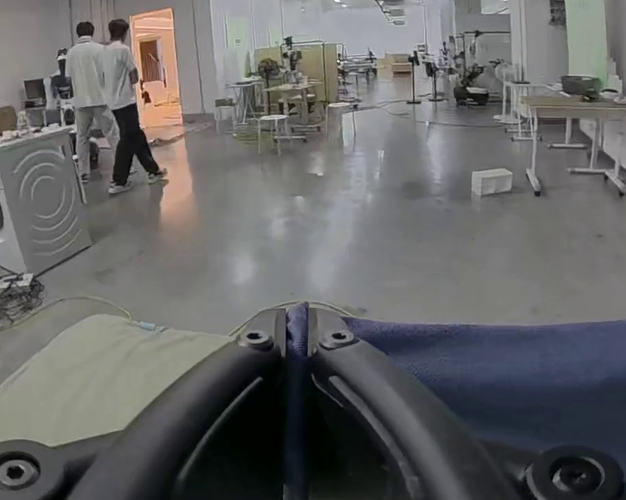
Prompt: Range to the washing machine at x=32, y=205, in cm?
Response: 197.6 centimetres.

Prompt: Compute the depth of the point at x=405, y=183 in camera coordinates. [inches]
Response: 135.1 inches or so.

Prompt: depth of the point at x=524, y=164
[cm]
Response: The depth is 355.2 centimetres.

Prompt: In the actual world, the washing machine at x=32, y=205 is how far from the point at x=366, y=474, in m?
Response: 2.542 metres or so.

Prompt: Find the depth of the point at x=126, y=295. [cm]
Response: Depth: 202.5 centimetres.

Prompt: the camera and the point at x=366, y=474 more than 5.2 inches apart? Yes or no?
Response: No

